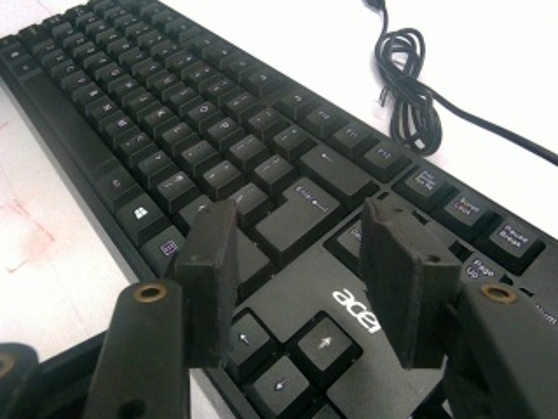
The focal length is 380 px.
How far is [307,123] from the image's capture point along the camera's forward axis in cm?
18.9

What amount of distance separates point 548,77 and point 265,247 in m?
0.22

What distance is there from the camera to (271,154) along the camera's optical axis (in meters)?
0.18

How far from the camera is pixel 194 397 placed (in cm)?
13.4

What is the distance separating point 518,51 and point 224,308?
279 mm

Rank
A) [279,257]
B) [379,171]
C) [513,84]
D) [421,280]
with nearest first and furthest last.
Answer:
[421,280], [279,257], [379,171], [513,84]

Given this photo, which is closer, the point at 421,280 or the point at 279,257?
the point at 421,280

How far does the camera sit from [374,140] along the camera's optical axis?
0.18 metres

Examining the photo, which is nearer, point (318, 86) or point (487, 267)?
point (487, 267)

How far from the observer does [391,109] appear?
226 millimetres

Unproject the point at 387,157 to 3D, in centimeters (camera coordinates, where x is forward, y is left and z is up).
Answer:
(16.8, -4.8, 2.3)

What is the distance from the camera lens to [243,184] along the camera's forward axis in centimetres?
17.0

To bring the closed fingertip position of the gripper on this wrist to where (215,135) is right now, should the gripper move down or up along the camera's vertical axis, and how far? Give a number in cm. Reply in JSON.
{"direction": "up", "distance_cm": 4.5}

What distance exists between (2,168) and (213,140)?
0.424 ft

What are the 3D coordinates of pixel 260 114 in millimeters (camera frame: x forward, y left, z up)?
(191, 9, 48)

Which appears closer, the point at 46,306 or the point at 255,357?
the point at 255,357

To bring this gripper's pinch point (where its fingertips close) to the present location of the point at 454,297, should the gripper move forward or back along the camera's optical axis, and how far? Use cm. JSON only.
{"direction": "back", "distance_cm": 3.9}

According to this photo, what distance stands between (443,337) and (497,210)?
9.6cm

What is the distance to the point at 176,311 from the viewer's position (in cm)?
6.5

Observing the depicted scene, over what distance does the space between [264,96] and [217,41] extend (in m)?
0.07

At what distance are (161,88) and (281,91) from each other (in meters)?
0.07

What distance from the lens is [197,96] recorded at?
8.14 inches

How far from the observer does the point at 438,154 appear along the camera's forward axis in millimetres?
200

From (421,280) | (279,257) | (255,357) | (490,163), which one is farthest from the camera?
(490,163)

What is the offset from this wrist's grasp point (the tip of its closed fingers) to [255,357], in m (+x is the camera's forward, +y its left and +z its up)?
(0.011, 0.013, -0.040)

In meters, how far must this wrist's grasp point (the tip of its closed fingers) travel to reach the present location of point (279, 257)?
0.03

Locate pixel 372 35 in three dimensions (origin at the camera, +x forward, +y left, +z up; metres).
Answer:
(0.277, -0.068, 0.126)
